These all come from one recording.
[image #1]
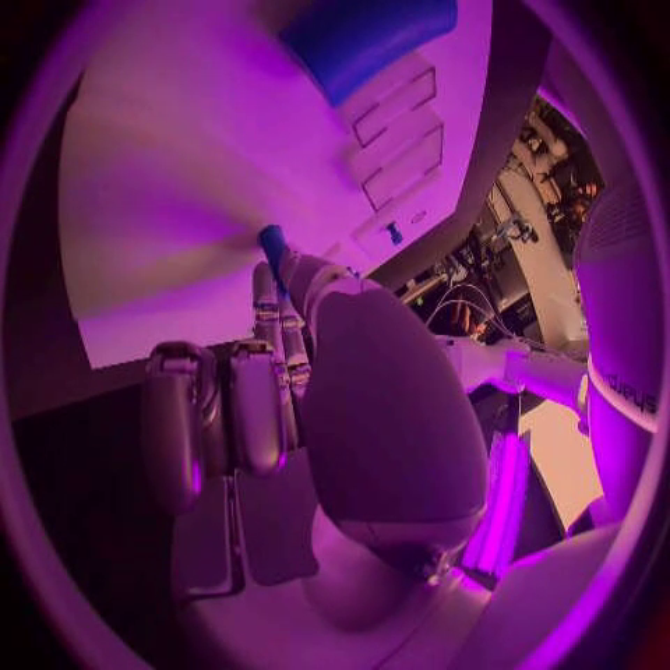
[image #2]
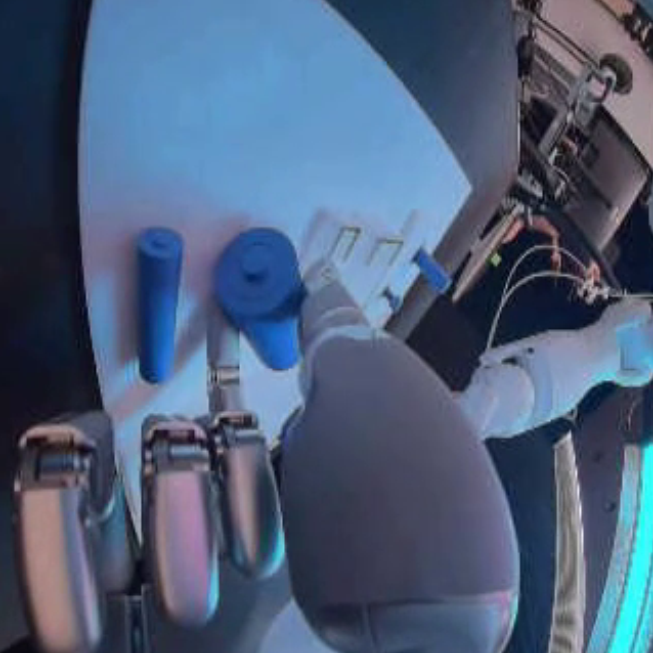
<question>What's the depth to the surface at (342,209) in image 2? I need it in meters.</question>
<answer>around 0.147 m</answer>
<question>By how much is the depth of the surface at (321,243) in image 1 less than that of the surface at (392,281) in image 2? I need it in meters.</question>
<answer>0.100 m</answer>
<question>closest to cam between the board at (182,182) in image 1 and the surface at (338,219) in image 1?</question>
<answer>the board at (182,182) in image 1</answer>
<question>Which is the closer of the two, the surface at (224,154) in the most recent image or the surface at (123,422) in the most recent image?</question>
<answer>the surface at (224,154) in the most recent image</answer>
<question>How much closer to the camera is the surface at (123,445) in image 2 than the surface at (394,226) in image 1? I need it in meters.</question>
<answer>0.075 m</answer>
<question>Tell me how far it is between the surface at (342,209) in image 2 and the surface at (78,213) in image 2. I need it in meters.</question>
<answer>around 0.121 m</answer>
